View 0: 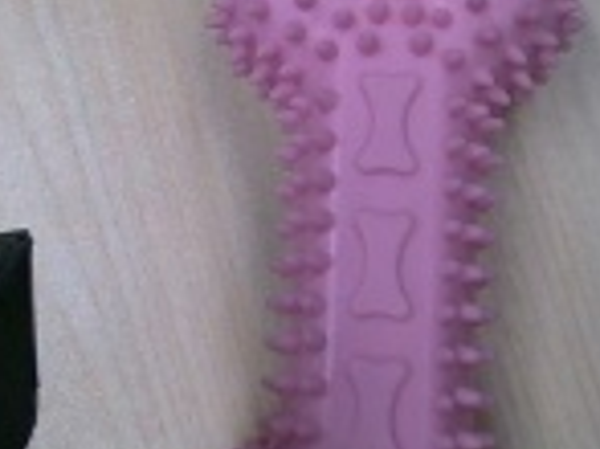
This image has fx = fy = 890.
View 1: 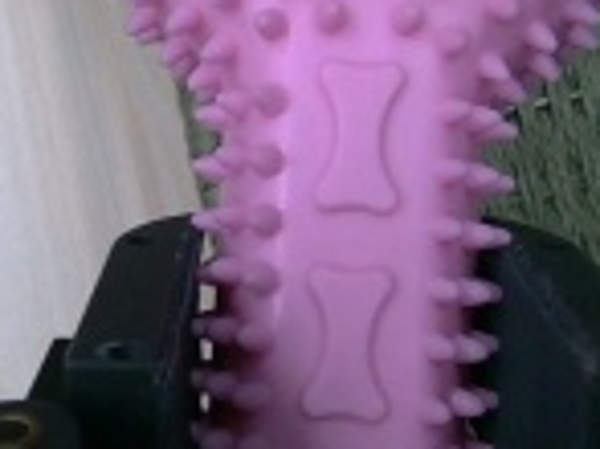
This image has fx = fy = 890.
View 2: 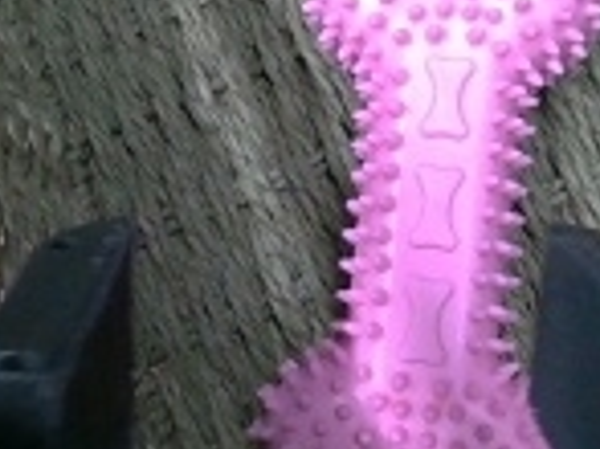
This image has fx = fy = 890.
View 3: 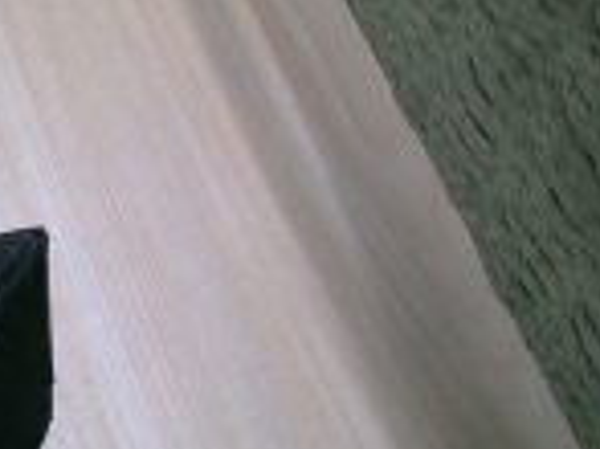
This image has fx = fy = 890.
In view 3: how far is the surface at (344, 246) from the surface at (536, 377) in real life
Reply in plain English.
The actual distance between the surface at (536, 377) and the surface at (344, 246) is close to 5.9 centimetres.
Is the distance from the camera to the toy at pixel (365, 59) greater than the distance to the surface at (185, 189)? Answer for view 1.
no
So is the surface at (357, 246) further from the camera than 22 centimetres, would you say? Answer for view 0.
no
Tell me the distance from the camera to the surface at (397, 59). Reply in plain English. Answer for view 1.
The depth of the surface at (397, 59) is 7.9 centimetres.
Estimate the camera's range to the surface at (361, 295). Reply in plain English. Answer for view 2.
Along the camera's viewing axis, the surface at (361, 295) is 16.7 centimetres out.
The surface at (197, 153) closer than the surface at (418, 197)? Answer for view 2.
no
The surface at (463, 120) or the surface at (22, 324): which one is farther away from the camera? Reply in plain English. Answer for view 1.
Comparing the surface at (463, 120) with the surface at (22, 324), the object at greater depth is the surface at (22, 324).
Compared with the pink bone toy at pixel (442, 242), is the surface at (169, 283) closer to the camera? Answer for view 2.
no
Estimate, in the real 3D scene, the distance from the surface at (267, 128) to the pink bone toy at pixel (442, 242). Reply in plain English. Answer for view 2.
As the crow flies, the surface at (267, 128) to the pink bone toy at pixel (442, 242) is 5.5 centimetres.
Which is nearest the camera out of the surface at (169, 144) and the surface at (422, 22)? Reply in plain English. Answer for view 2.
Checking the surface at (169, 144) against the surface at (422, 22), the one with less depth is the surface at (422, 22).
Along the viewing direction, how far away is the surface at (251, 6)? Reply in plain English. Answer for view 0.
As far as I can tell, the surface at (251, 6) is 13.5 centimetres from the camera.
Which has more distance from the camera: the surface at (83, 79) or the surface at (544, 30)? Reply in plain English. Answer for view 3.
Comparing the surface at (83, 79) and the surface at (544, 30), the more distant object is the surface at (83, 79).
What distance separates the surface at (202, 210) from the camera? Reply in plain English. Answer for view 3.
Relative to the camera, the surface at (202, 210) sits at a depth of 24.7 centimetres.
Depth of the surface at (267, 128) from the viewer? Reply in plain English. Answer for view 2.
The surface at (267, 128) is at a depth of 20.0 centimetres.
